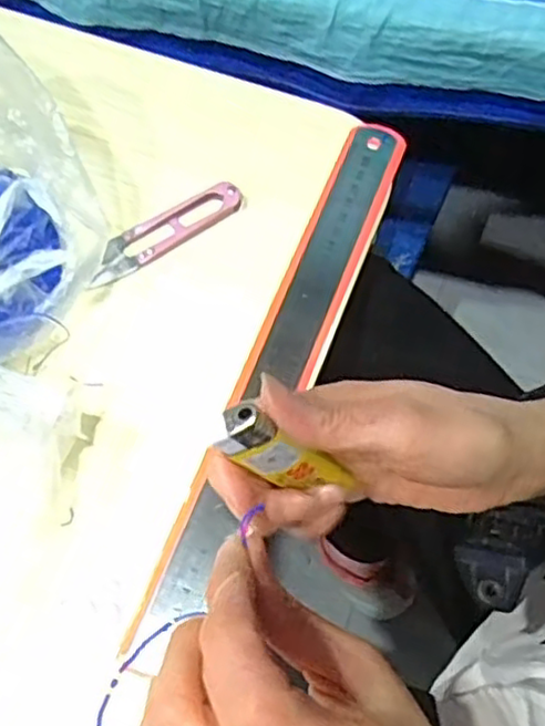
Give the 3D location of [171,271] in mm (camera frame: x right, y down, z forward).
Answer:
(-56, -50, 414)

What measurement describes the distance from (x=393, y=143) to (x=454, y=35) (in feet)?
0.50

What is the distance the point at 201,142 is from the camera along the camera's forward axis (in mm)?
439

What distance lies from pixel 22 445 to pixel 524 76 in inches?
17.25

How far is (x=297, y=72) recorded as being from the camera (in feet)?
2.00

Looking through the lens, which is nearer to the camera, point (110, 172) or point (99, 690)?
point (99, 690)

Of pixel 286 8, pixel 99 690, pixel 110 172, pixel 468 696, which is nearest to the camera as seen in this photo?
pixel 99 690

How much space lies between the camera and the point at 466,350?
47.5 cm

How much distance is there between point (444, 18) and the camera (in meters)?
0.54

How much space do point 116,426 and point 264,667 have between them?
22.1cm

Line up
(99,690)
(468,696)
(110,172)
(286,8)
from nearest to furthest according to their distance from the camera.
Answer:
(99,690) < (468,696) < (110,172) < (286,8)

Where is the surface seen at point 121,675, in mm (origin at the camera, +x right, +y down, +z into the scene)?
(-69, 142, 331)

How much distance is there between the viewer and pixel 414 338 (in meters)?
0.47

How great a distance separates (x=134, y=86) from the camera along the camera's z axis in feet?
1.52

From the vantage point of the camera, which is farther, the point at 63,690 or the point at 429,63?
the point at 429,63

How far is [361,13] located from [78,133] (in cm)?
23.6

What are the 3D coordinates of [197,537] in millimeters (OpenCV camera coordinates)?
(-36, 85, 356)

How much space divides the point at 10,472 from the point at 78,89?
245 millimetres

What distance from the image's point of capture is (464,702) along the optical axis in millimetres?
379

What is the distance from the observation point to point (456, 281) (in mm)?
960

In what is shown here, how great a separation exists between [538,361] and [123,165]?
658mm

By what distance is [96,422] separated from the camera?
380 millimetres

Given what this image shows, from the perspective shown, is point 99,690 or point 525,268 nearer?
point 99,690
